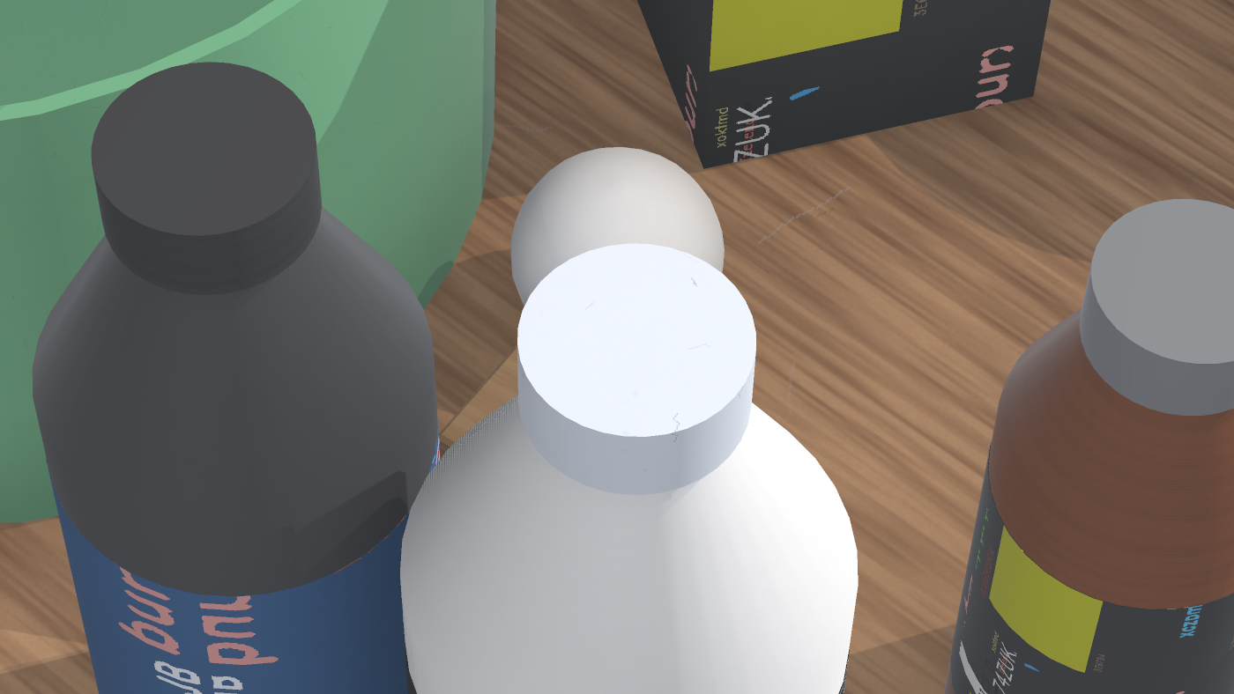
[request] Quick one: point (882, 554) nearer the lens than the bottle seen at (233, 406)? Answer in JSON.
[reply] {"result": false}
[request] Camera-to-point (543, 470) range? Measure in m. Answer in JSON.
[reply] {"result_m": 0.425}
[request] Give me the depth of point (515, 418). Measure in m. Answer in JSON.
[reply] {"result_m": 0.435}
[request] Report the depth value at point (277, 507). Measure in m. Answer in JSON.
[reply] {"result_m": 0.464}
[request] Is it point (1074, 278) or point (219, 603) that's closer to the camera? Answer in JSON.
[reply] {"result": "point (219, 603)"}
